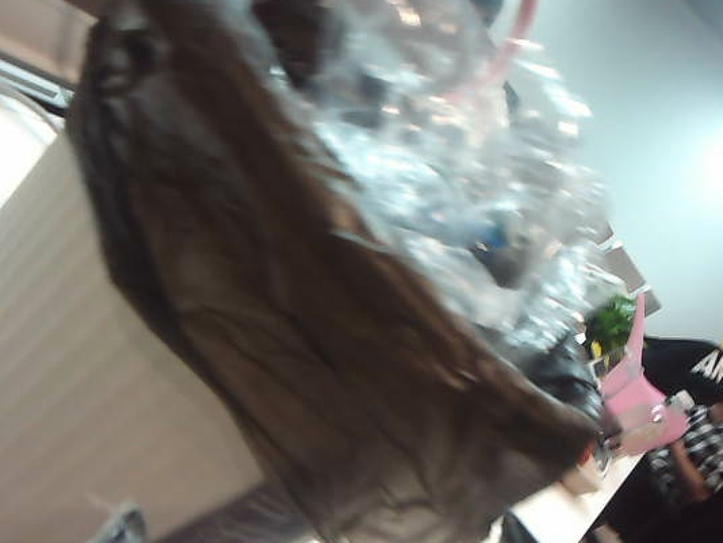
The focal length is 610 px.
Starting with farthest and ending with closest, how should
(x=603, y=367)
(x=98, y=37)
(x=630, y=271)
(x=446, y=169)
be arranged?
1. (x=630, y=271)
2. (x=603, y=367)
3. (x=446, y=169)
4. (x=98, y=37)

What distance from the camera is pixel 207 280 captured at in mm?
154

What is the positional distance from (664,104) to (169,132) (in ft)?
17.06

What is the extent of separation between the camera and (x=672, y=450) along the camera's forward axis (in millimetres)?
2761

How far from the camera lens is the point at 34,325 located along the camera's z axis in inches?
7.73

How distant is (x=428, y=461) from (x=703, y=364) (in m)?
1.98

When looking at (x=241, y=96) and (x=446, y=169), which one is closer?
(x=241, y=96)

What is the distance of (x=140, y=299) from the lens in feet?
0.52

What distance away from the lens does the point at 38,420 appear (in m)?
0.20

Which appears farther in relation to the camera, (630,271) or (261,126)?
(630,271)

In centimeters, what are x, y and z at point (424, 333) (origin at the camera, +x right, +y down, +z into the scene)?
(1.4, 1.4, 14.0)

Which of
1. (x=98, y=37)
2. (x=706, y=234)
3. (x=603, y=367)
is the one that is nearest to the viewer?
(x=98, y=37)

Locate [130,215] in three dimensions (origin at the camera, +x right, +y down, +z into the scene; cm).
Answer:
(-6.1, -1.5, 16.4)

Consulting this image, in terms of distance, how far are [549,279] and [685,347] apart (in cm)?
190.7

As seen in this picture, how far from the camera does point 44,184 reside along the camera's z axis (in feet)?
0.69

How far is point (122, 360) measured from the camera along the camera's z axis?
0.18m

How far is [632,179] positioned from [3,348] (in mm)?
5002

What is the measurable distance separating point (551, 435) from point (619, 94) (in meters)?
5.19

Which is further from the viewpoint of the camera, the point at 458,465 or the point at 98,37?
the point at 98,37

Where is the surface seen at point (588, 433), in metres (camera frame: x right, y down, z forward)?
(0.067, 0.048, 0.181)

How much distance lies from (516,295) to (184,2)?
0.451ft

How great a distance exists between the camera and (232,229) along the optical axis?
0.15 m

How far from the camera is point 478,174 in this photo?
0.22 meters
